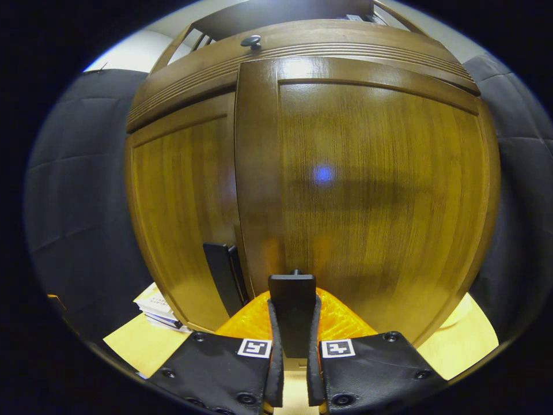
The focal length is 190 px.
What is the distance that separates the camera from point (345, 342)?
0.056 m

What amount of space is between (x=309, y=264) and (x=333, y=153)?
0.108 meters

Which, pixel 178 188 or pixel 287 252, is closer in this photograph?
pixel 287 252

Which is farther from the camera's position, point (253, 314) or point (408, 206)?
point (408, 206)

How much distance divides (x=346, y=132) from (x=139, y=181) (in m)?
0.302

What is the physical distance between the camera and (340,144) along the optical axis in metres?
0.125

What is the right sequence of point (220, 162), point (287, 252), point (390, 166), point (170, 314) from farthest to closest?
point (170, 314) > point (220, 162) > point (287, 252) > point (390, 166)

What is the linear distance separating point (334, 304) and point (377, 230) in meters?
0.078

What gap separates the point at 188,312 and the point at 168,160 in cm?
34.8

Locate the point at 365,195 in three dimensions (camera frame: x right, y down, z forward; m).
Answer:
(0.070, -0.012, 0.134)

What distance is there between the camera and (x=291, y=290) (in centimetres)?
11.1

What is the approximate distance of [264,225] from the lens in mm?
144

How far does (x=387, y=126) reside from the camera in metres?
0.109

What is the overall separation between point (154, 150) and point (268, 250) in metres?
0.228

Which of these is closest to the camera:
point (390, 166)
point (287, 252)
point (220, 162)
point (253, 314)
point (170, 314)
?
point (253, 314)

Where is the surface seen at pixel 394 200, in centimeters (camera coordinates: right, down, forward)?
(9.5, -0.7, 12.9)

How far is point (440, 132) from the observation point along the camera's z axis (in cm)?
9.8

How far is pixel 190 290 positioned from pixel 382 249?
1.012ft

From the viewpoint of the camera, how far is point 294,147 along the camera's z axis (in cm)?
13.4

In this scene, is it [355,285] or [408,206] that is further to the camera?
[355,285]

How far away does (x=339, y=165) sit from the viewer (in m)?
0.131

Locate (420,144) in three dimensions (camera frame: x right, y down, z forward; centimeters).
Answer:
(11.4, -5.9, 10.7)

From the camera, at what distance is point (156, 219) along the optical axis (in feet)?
0.808
